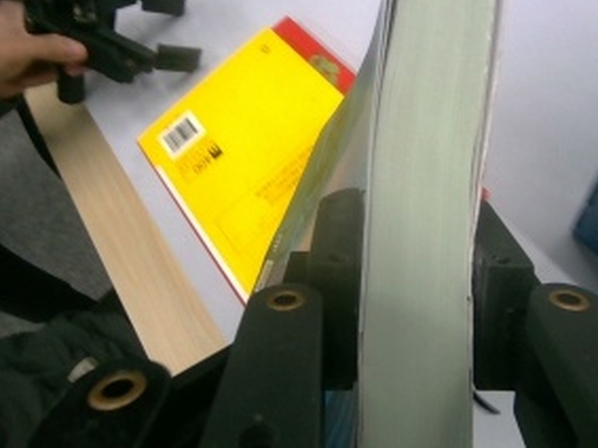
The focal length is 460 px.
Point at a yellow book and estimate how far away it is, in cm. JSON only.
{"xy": [227, 144], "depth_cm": 35.2}
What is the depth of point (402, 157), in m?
0.073
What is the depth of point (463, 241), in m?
0.072
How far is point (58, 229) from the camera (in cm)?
124.3
